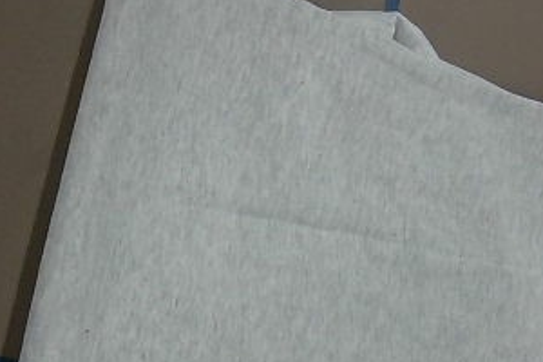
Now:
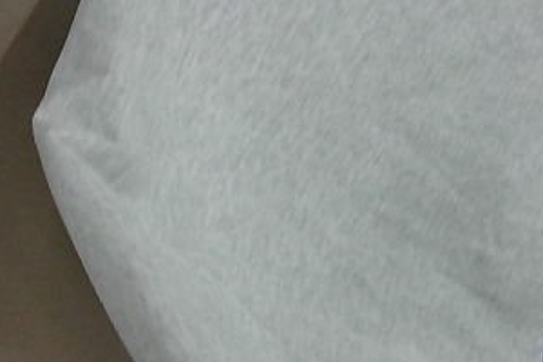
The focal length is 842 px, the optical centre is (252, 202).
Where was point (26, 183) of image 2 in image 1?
out of view
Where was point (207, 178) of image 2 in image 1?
out of view
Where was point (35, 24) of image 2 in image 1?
out of view
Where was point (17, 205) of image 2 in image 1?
out of view
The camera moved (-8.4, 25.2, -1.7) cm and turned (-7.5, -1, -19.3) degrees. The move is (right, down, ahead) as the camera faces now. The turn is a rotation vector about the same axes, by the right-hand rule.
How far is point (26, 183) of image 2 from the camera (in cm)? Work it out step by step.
Match in image 1: out of view, so can't triangulate
Depth ≈ 32.4 cm
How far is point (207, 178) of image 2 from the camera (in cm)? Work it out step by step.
Match in image 1: out of view, so can't triangulate
Depth ≈ 34.6 cm
